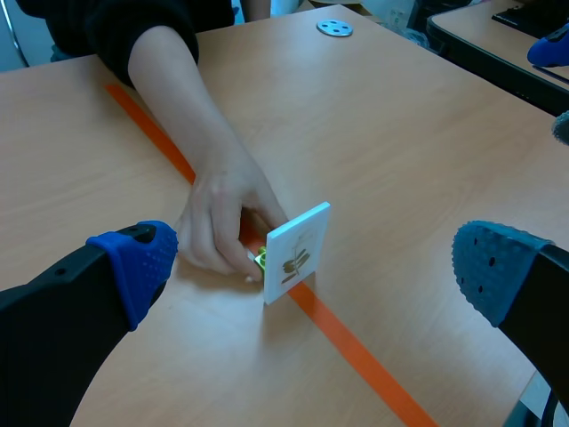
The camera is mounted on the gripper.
Operator: What distance is there between the spot at column 153, row 106 and the spot at column 452, row 340, in m? No need to be exact. Just the number.
Robot: 0.39
Operator: Say which is more distant from the camera: the spot at column 452, row 340 or the spot at column 156, row 274.
Robot: spot at column 452, row 340
Operator: What's the distance to the spot at column 120, row 91 from the camera position, in m? No need to be exact. Just the number.
Robot: 0.48
